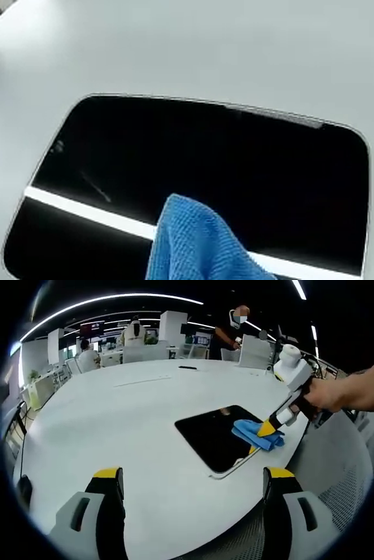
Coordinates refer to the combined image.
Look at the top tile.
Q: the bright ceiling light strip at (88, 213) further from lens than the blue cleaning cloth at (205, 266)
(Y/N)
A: Y
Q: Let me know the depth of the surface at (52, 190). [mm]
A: around 180 millimetres
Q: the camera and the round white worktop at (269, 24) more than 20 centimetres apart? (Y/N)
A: Y
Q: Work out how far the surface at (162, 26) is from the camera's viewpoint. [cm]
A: around 28.9 centimetres
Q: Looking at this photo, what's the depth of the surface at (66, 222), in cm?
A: around 16.2 centimetres
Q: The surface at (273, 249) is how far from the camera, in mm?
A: around 128 millimetres
